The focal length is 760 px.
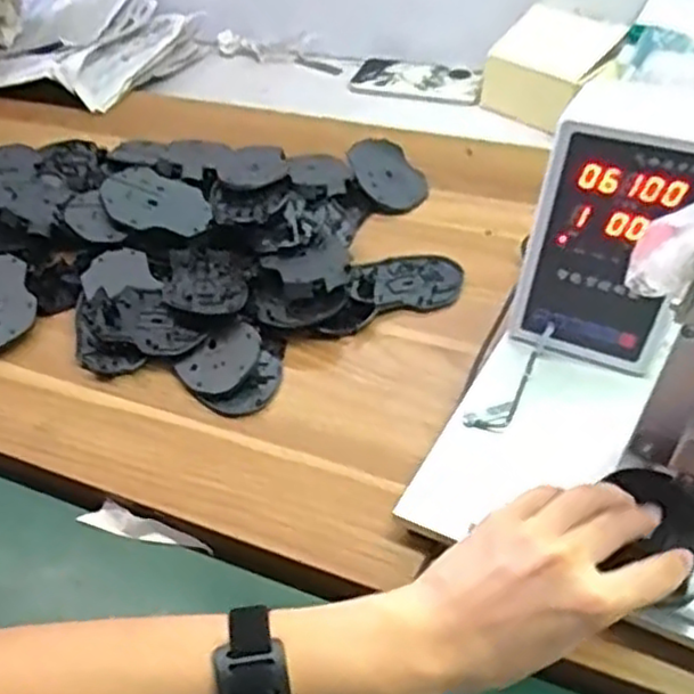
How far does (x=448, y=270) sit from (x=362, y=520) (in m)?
0.30

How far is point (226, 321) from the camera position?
2.226 ft

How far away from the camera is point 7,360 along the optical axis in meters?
0.66

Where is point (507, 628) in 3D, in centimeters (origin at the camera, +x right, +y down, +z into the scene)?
(7.8, 13.7, 37.1)

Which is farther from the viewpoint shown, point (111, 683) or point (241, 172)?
point (241, 172)

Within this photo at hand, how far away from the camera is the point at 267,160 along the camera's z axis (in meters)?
0.87

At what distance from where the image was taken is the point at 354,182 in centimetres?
86.1

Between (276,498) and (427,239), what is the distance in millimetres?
351

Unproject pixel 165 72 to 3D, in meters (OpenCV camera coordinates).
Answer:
(-0.272, -0.394, 1.183)

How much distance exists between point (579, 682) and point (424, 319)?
0.34 metres

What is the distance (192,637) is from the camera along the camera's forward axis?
359 millimetres

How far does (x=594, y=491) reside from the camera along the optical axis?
1.376 feet

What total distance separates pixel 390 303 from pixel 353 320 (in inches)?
1.90

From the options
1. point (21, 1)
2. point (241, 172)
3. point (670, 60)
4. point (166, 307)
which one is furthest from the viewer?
point (21, 1)

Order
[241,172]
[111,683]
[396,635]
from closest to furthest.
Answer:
[111,683]
[396,635]
[241,172]

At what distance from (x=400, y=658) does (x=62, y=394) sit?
39.5 centimetres

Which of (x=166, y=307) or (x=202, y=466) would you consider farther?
(x=166, y=307)

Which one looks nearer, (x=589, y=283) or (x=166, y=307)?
(x=589, y=283)

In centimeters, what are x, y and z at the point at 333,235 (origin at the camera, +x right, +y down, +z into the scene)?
(-1.8, -10.3, 77.7)

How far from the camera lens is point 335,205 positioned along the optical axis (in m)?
0.83

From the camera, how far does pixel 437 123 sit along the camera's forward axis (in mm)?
1113

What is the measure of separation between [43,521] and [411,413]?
31.4 cm

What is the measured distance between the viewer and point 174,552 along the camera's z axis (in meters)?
0.56
